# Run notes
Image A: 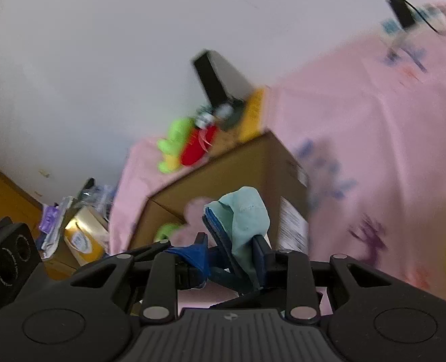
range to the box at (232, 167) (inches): 16.0
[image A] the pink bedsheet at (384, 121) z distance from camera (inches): 12.5
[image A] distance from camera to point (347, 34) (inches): 19.1
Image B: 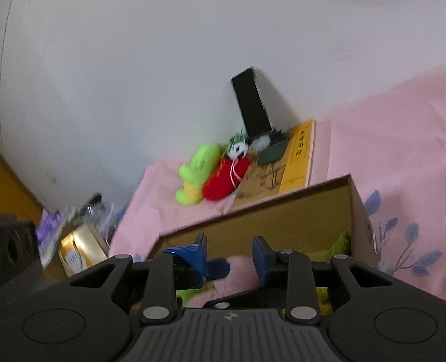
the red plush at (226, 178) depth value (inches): 24.1
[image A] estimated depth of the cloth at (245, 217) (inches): 5.3
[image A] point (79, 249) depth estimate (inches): 34.5
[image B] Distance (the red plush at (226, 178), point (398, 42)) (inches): 20.4
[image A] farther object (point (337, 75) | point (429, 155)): point (337, 75)
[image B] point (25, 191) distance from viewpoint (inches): 74.0
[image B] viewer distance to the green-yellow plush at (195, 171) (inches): 25.4
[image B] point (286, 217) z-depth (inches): 11.3
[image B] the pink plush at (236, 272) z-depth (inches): 10.0
